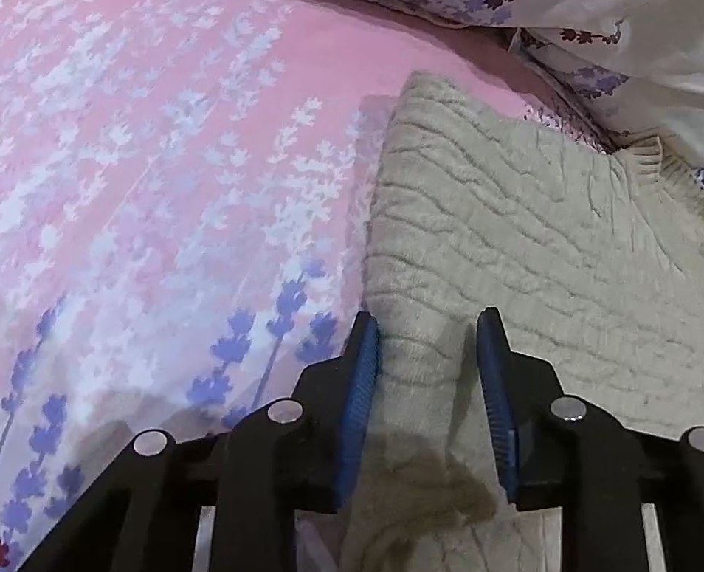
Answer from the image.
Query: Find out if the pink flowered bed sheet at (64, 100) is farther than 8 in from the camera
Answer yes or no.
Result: No
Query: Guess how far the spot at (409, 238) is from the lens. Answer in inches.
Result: 5.9
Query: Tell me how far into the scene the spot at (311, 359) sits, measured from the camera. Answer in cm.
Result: 12.9
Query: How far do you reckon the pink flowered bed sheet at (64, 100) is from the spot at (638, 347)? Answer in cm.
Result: 24.6
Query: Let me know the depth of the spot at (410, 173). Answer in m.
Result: 0.159
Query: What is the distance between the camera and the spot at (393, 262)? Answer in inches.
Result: 5.7
